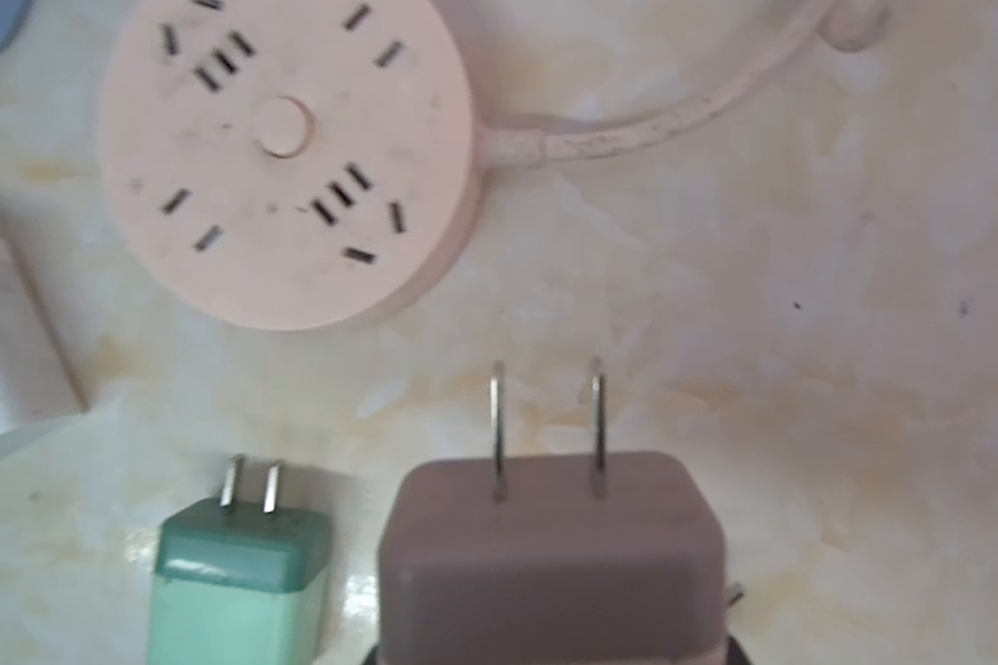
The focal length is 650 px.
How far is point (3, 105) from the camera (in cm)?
20.5
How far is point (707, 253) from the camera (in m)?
0.199
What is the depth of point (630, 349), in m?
0.199
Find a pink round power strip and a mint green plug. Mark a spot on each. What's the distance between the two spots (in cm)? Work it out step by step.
Pink round power strip: at (283, 103), depth ≈ 17.3 cm
Mint green plug: at (238, 582), depth ≈ 17.4 cm
Difference in the image plane ≈ 11.9 cm
Depth difference = 17.4 - 17.3 = 0.1 cm
Total distance = √(difference in the image plane² + depth difference²) = √(11.9² + 0.1²) = 11.9 cm
